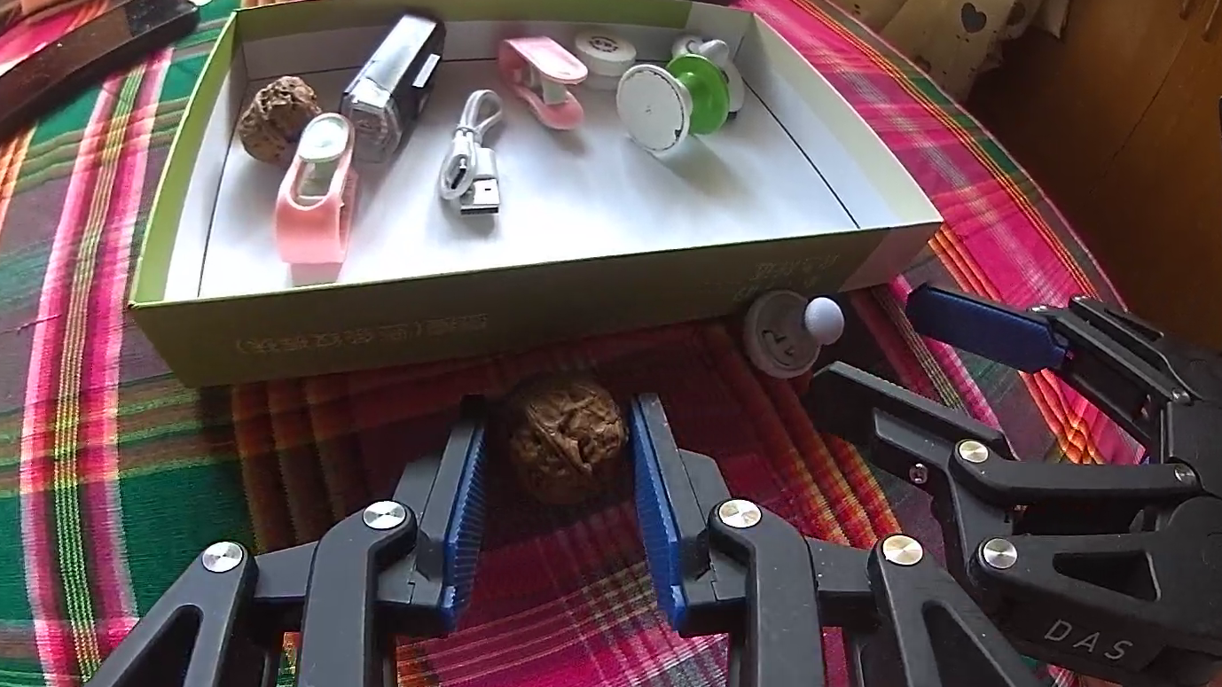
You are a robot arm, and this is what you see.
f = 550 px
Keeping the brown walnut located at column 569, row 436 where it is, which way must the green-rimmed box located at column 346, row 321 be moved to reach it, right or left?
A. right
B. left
A
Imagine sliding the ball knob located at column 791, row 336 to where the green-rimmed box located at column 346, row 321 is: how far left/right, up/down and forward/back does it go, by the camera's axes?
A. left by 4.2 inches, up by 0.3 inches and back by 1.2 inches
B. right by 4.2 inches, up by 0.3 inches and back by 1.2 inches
A
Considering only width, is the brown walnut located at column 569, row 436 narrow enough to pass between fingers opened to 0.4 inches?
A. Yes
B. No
B
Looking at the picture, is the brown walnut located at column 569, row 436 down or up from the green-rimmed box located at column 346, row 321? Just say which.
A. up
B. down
B
